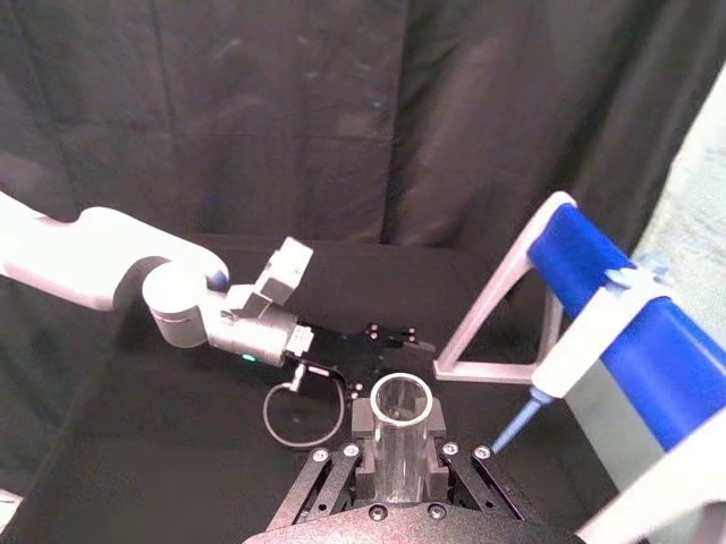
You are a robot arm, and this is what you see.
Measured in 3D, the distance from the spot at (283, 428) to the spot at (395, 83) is 55.6 cm.
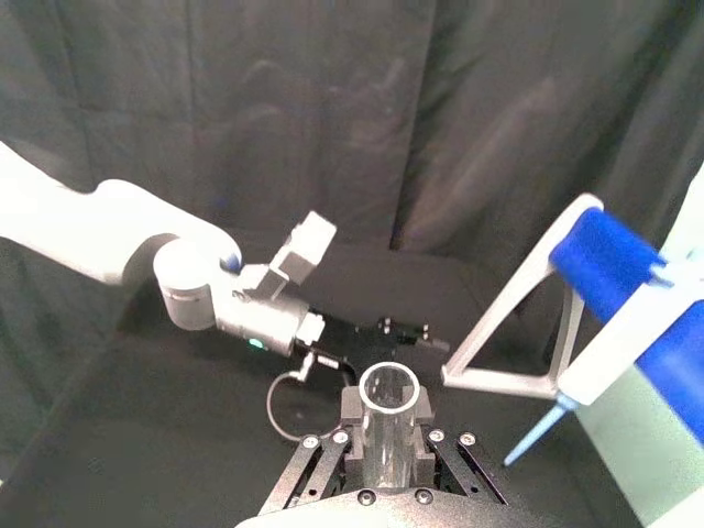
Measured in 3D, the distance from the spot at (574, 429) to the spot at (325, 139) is 58.4 cm.
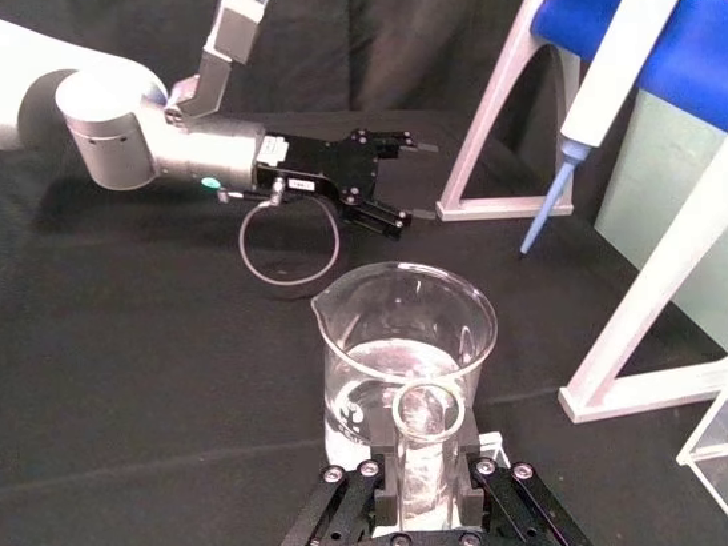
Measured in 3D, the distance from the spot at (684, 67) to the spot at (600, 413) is 23.7 cm.
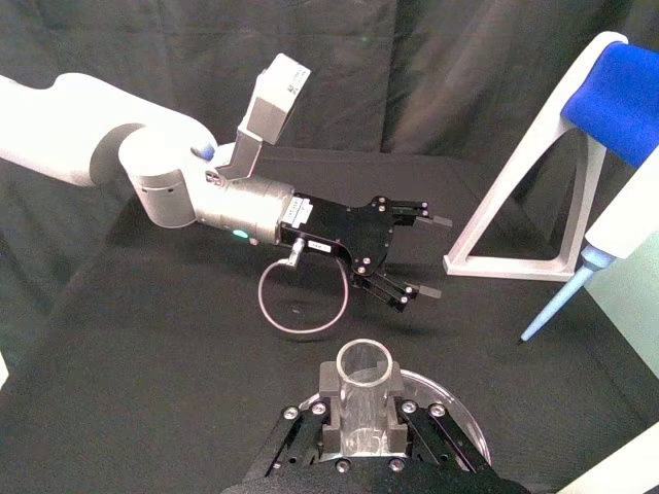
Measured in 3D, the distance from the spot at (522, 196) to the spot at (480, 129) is 18.5 cm.
